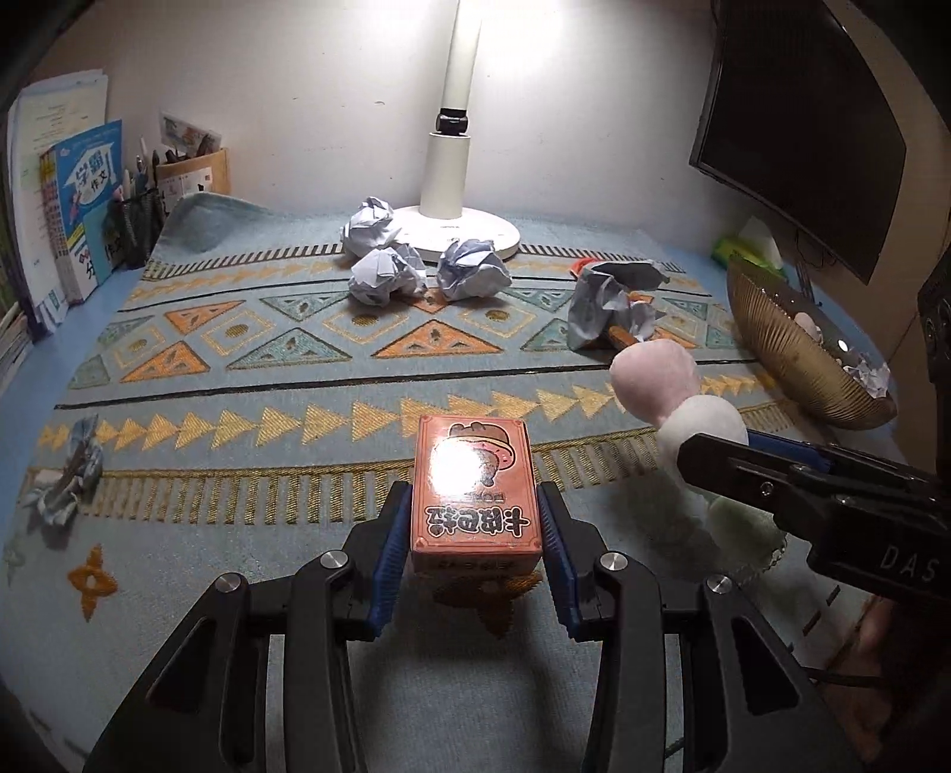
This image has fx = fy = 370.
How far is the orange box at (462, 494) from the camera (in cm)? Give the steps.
Actual size ≈ 3.9 cm
Opposite edges: (413, 491), (536, 500)
Size in the image = √((536 − 413)² + (500 − 491)²) = 123 px
Distance from the camera = focal length × actual size / size in the image = 370 × 3.9 / 123 = 11.7 cm
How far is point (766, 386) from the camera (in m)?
0.269
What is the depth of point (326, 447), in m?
0.170
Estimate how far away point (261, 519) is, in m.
0.136
